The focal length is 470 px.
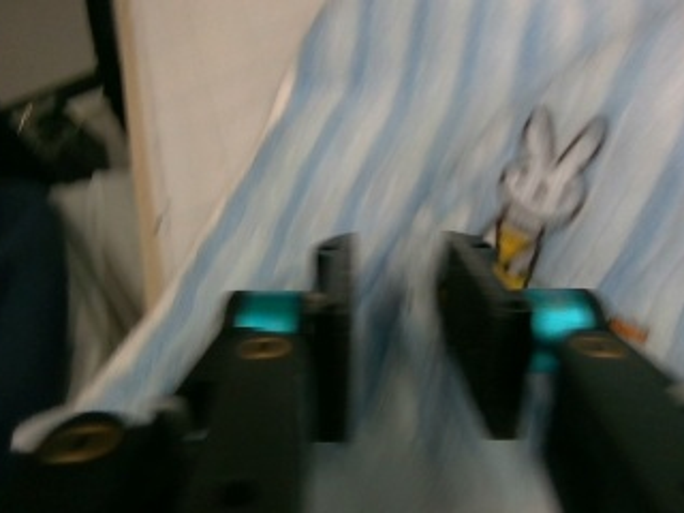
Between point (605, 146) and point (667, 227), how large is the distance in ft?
0.101

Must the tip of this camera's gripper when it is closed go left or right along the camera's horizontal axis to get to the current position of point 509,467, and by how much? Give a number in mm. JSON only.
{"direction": "right", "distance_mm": 25}

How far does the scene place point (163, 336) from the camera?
0.448ft

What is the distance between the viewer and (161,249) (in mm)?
162

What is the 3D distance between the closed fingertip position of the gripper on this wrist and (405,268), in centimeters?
2.8

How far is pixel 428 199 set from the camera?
0.491 feet

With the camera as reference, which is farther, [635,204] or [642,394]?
[635,204]

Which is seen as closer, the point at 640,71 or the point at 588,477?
the point at 588,477

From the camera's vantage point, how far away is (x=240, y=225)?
161 millimetres

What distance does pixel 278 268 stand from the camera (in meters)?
0.150

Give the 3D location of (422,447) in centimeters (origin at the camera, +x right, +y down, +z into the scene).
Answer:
(1.9, 4.5, 10.8)

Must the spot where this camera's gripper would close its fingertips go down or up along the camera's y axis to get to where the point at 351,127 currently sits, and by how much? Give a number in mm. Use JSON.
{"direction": "up", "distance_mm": 56}

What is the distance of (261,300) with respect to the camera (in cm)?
8.6

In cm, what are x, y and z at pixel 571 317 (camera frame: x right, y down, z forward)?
(3.9, 1.0, 7.8)

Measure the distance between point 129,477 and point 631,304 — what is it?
12.5 cm

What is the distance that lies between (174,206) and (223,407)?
0.414 ft

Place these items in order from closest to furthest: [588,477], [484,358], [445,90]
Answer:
[588,477] → [484,358] → [445,90]

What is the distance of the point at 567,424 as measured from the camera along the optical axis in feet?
0.213

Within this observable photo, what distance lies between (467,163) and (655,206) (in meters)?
0.056

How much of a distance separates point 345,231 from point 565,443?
98mm

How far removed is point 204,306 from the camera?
14.2 centimetres

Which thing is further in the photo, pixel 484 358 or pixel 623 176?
pixel 623 176

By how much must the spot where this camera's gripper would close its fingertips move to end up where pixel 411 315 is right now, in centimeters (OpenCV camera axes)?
(0.8, 0.8, 1.7)

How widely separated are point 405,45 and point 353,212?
7.0 centimetres

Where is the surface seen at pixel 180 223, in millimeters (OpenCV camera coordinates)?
(-57, -12, 165)

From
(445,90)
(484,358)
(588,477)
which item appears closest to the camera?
(588,477)

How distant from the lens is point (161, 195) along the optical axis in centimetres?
17.5
